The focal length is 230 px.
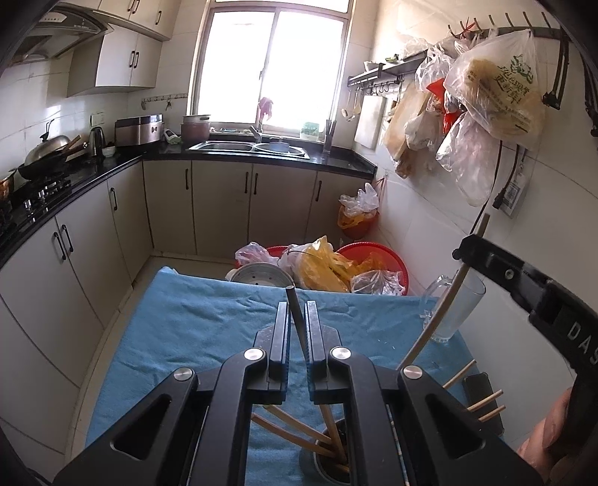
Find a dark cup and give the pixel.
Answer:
[329, 462]

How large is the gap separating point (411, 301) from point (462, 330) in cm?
24.4

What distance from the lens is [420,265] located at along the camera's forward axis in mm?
799

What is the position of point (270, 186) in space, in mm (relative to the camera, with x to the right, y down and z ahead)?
(-153, -361, 1284)

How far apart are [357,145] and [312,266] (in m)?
1.208

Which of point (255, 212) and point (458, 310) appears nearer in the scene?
point (458, 310)

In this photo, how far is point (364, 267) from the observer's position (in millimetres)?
872

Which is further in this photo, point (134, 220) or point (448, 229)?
point (134, 220)

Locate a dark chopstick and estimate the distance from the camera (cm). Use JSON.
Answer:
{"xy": [294, 305], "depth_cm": 12.1}

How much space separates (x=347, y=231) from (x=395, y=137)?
57.2 cm

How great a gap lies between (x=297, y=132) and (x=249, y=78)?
61.4cm

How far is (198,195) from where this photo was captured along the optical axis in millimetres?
1284

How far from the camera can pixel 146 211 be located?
1298mm

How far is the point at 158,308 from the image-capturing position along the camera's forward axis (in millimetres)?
364

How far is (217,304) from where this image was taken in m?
0.407

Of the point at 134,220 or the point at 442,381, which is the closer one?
the point at 442,381

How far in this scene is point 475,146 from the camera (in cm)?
44.3

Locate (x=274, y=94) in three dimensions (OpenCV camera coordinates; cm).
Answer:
(-18.3, -121.7, 150.7)

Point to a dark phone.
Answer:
[476, 387]

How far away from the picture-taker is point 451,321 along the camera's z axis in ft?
1.245
